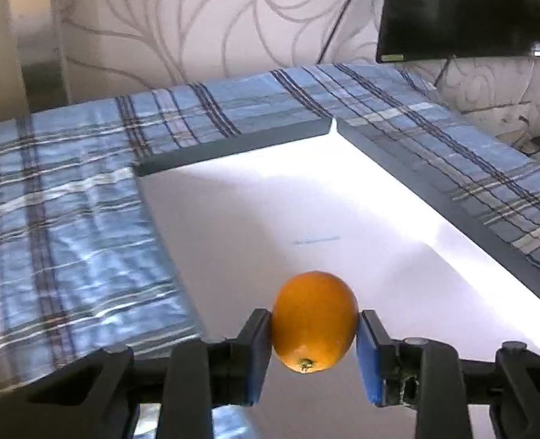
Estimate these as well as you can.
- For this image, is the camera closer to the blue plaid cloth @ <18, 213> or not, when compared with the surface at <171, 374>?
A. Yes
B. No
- B.
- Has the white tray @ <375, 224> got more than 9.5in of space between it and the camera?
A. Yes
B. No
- A.
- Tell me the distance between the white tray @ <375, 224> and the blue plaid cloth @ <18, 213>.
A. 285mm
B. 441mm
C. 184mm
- A.
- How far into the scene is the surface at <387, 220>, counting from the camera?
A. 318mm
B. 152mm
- A.
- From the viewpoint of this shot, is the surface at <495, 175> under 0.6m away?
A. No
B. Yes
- B.
